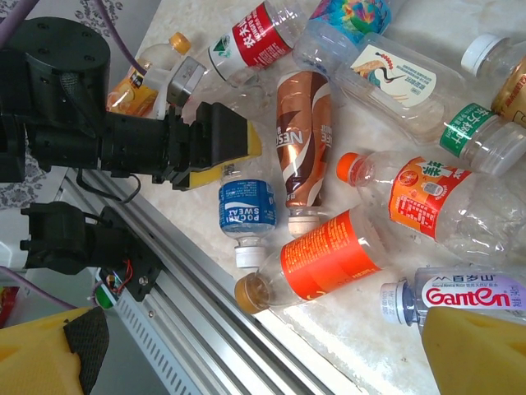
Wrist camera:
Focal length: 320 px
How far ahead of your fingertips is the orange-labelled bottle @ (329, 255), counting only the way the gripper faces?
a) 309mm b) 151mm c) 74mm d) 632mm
b
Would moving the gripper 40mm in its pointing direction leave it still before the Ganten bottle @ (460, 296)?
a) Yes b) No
a
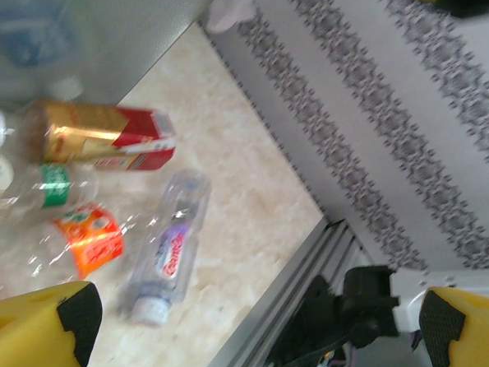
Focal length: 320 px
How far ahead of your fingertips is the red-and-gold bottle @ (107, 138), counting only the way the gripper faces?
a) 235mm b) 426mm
a
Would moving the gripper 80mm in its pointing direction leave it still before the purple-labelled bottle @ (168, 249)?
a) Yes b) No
a
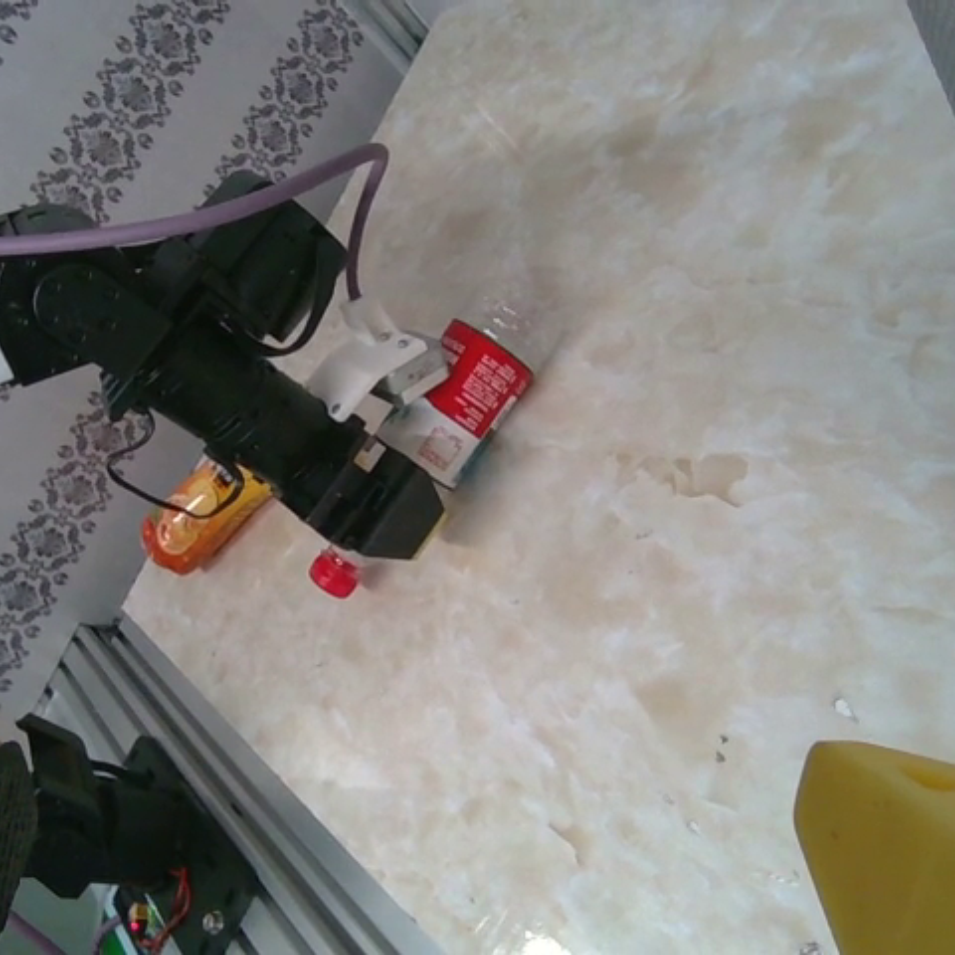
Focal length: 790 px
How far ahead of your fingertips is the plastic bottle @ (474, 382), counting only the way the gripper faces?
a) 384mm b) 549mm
a
